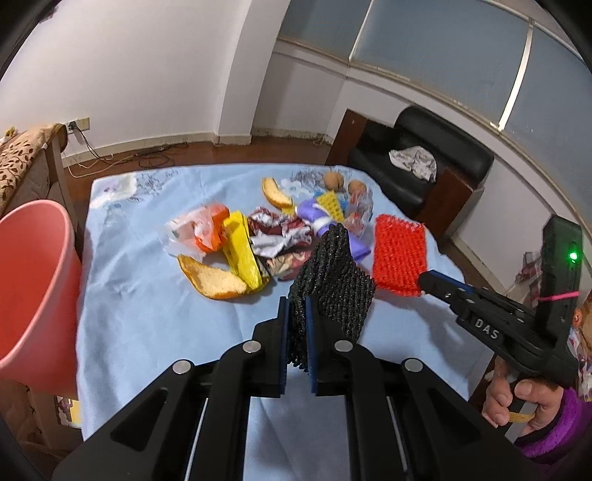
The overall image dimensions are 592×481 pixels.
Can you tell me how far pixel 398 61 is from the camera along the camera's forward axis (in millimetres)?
1396

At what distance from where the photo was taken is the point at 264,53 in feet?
3.892

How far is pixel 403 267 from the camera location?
0.215 meters

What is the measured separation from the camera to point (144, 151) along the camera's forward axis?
1.245m

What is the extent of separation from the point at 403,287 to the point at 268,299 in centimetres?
13.4

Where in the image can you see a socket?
[80, 124]

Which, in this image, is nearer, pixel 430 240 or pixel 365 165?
pixel 430 240

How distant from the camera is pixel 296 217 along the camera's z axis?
260 millimetres

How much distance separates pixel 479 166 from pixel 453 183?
55.7 cm

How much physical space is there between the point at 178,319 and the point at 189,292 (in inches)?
1.16

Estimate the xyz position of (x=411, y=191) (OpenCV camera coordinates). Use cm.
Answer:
(60.1, -27.4, 106.3)

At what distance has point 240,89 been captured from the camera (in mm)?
1327

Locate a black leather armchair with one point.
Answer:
(426, 163)

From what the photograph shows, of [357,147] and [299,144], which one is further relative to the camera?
[299,144]

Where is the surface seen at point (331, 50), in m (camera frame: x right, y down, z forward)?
(0.332, -1.850, 1.576)

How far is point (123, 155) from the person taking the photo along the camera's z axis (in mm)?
1153

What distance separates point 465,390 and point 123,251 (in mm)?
426

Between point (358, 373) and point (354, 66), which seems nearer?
point (358, 373)

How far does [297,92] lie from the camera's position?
5.912ft

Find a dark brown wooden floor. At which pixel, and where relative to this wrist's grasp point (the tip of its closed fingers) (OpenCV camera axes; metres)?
(192,155), offset (-0.713, -0.638, 1.238)
